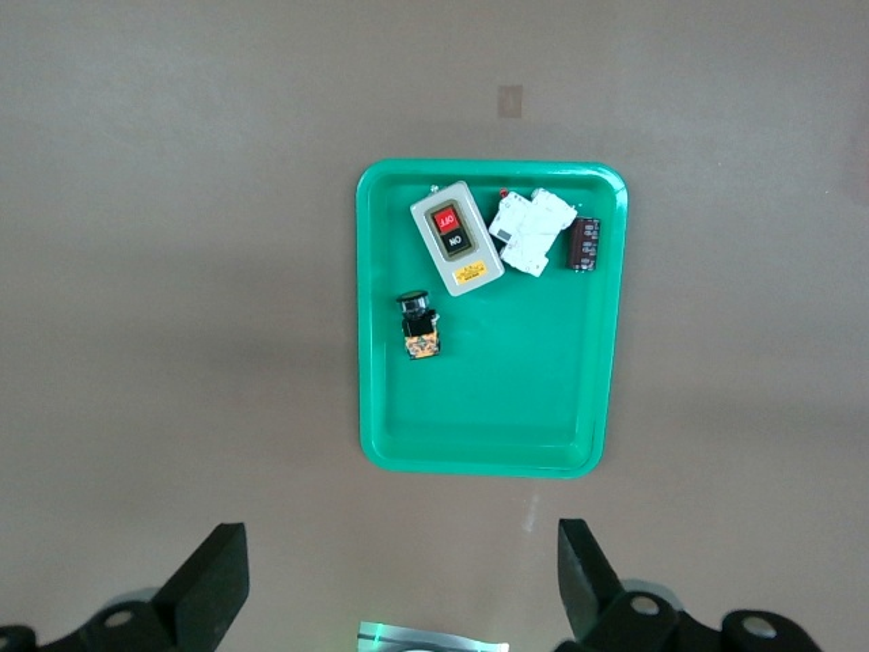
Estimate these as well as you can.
* **the green tray near column 488, row 406_width:** 26.5 centimeters
* **depth of the green tray near column 488, row 406:** 58.9 centimeters
